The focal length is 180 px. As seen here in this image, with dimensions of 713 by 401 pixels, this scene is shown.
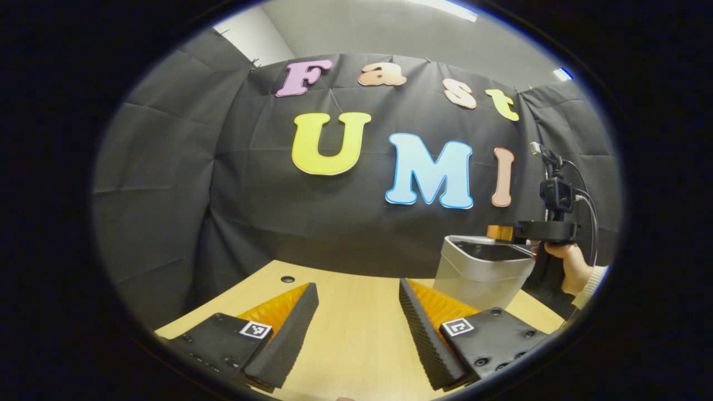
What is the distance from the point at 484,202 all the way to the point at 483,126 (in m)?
0.485

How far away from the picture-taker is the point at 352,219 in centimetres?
75.7

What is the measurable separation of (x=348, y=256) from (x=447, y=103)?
1028 millimetres

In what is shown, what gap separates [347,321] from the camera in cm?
43.2

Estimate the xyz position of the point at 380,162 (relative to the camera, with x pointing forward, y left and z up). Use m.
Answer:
(0.746, -0.103, 0.214)

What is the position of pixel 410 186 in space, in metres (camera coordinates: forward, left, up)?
(0.714, -0.227, 0.092)

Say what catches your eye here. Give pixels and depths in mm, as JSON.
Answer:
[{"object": "grey desktop bin", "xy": [482, 276], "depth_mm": 272}, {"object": "wooden table", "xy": [357, 335], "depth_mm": 367}]

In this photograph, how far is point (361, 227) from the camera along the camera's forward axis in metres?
0.756

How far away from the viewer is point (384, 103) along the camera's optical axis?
2.432 feet

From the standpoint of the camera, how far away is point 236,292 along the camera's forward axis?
452 millimetres

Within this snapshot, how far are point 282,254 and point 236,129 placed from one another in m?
0.861

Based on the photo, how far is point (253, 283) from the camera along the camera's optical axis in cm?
54.7

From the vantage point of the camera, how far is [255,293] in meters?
0.485

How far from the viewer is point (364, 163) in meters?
0.750

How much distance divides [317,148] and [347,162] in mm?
159
